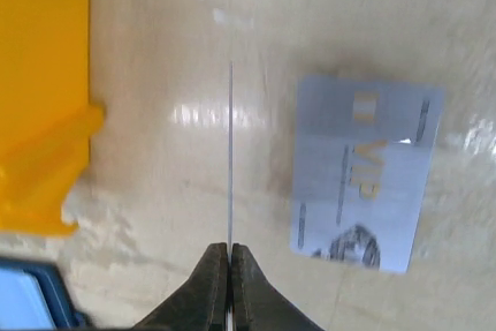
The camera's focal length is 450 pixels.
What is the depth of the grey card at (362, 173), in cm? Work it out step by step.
Real size ≈ 5.3 cm
Edge pixels: (294, 166), (426, 180)
Size in pixels = sqrt((426 - 294)^2 + (180 - 166)^2) = 133 px
Depth = focal length * real size / size in pixels = 450 * 5.3 / 133 = 17.9 cm
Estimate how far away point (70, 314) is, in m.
0.304
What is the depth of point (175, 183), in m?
0.224
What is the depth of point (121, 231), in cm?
25.4
